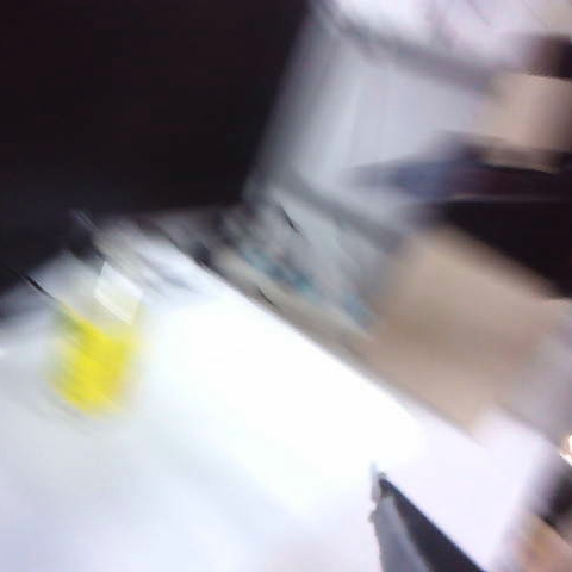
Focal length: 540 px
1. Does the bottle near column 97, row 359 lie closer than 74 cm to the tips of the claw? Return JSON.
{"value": true}
